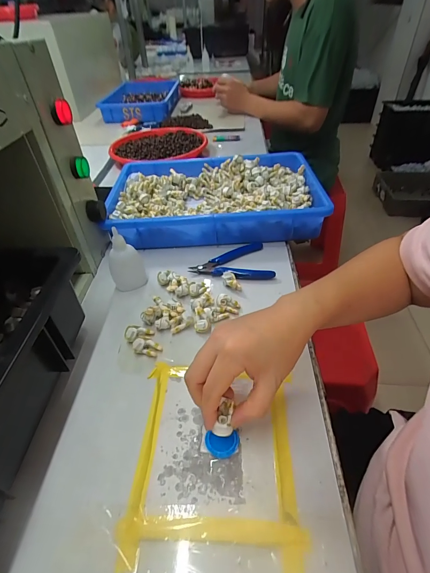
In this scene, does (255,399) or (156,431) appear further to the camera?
(156,431)

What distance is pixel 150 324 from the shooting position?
0.391 meters

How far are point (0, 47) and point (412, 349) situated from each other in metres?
1.327

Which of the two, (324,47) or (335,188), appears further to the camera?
(335,188)

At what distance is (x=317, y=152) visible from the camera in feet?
3.675

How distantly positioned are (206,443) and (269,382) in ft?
0.270

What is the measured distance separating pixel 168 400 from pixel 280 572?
15.9 centimetres

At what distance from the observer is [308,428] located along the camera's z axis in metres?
0.291

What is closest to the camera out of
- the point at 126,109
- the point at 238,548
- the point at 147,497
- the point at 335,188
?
the point at 238,548

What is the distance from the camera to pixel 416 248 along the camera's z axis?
31.9cm

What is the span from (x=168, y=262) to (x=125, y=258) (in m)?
0.086

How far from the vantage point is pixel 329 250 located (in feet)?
4.551

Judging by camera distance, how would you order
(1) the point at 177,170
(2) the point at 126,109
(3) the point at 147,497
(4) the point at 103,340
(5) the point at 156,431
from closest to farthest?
(3) the point at 147,497 → (5) the point at 156,431 → (4) the point at 103,340 → (1) the point at 177,170 → (2) the point at 126,109

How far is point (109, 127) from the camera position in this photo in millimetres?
1041

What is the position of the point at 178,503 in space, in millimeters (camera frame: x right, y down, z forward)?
(-29, 174, 246)

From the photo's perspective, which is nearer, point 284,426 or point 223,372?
point 223,372

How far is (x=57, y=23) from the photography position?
60.74 inches

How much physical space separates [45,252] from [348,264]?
0.338 meters

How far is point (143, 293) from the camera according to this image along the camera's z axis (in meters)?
0.443

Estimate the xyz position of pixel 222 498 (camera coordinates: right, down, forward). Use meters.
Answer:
(0.006, 0.171, 0.248)

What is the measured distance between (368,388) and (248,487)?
0.434 metres

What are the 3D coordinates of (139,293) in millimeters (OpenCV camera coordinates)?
(-109, 10, 446)

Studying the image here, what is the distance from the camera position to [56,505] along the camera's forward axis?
253mm
